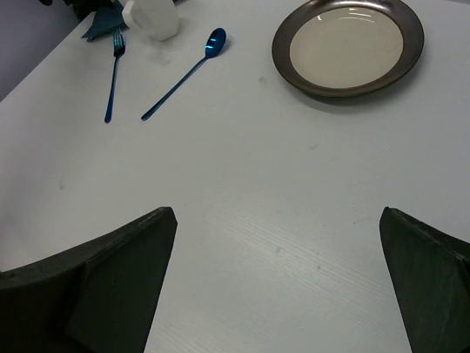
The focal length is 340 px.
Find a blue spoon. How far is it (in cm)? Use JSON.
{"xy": [218, 37], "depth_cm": 58.2}
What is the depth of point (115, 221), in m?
0.480
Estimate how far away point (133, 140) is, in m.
0.543
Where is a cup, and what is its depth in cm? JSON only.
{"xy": [150, 13], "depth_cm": 57.3}
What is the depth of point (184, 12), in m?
0.672
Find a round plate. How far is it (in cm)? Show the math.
Position in the image: (349, 44)
Edge pixels: (274, 63), (420, 23)
Size in pixels = sqrt((420 - 274)^2 + (63 - 23)^2) = 151 px
Real size: about 22.3 cm
Depth = focal length * real size / size in pixels = 340 * 22.3 / 151 = 50.2 cm
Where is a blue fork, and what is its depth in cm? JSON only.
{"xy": [117, 35], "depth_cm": 66.8}
